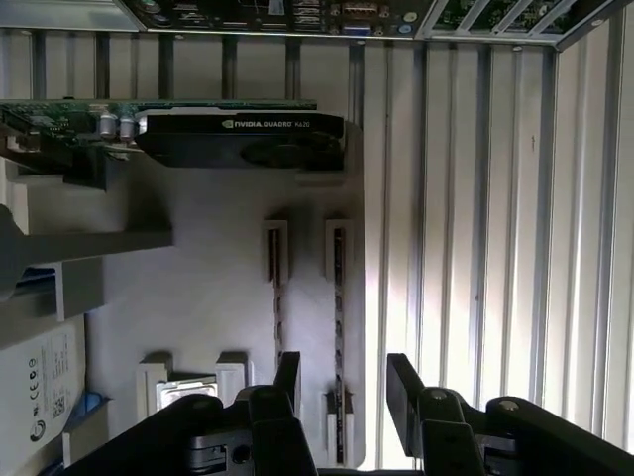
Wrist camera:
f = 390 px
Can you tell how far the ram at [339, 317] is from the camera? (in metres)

0.236 m

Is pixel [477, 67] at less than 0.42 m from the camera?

yes

